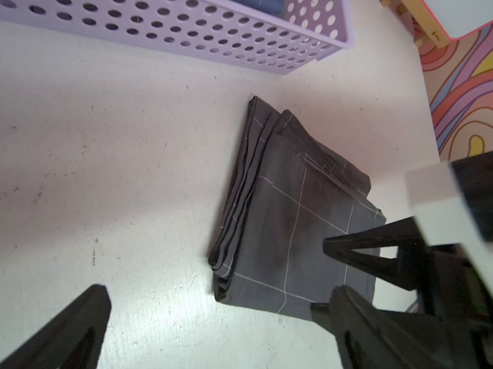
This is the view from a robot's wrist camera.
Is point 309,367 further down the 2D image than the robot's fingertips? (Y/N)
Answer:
Y
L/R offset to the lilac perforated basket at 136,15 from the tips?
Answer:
left: 5.6 centimetres
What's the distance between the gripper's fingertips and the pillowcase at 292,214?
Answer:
19.6 centimetres
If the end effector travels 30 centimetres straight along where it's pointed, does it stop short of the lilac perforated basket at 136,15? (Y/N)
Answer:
N
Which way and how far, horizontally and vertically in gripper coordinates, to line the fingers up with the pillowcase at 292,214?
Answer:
right: 8.6 centimetres, down: 8.1 centimetres
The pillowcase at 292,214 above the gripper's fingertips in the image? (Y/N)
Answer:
Y
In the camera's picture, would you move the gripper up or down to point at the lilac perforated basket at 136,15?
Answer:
up
